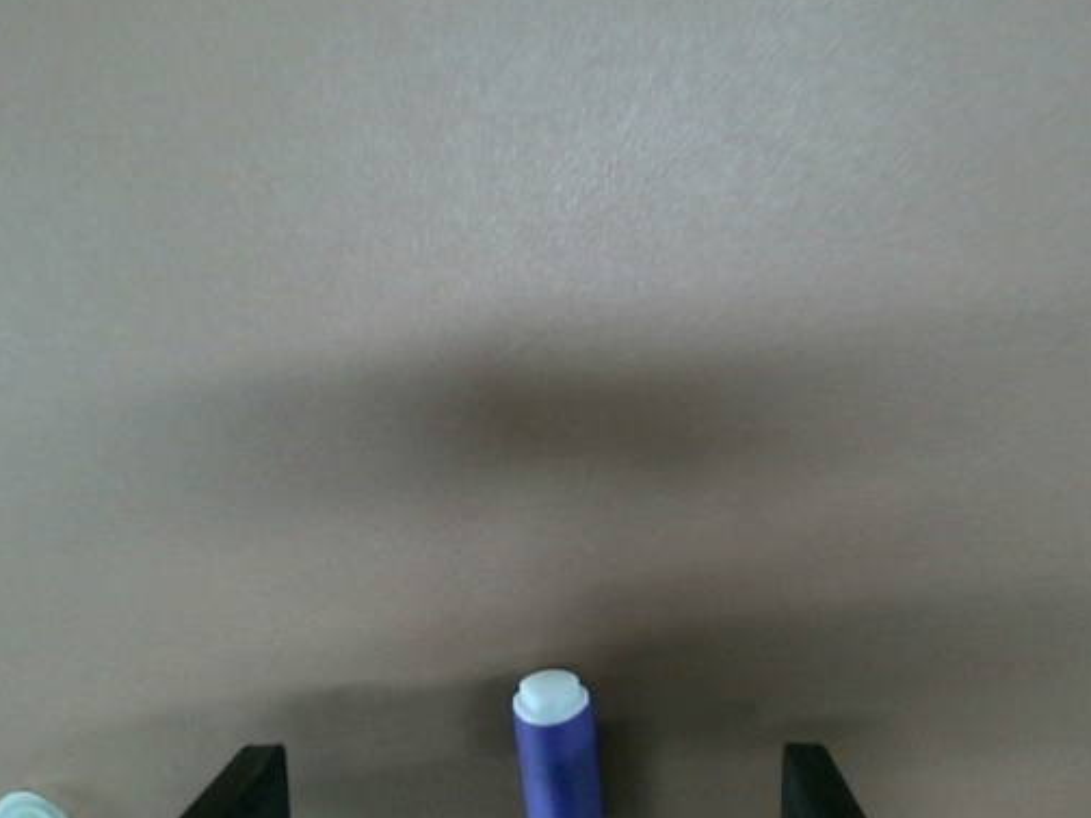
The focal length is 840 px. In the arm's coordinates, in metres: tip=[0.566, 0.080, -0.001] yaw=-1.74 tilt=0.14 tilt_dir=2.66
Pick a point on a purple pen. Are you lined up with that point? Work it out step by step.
Purple pen: at (555, 728)
Going straight down, the gripper lands at: (536, 763)
Gap right in the image ≈ 0.004 m
Gap up in the image ≈ 0.009 m
Image right, in the arm's axes = (cos(yaw), sin(yaw)) = (cos(-1.74), sin(-1.74)) = (-0.168, -0.986)
Image up, in the arm's axes = (-sin(yaw), cos(yaw)) = (0.986, -0.168)
Move = gap right × image right + gap up × image up = 0.004 × (-0.168, -0.986) + 0.009 × (0.986, -0.168) = (0.008, -0.005) m
New position = tip + move = (0.566, 0.080) + (0.008, -0.005) = (0.574, 0.075) m
Distance to move = √(0.008² + (-0.005)²) = 0.009 m
Lined up (within 0.02 m)? 0.009 < 0.02, so yes
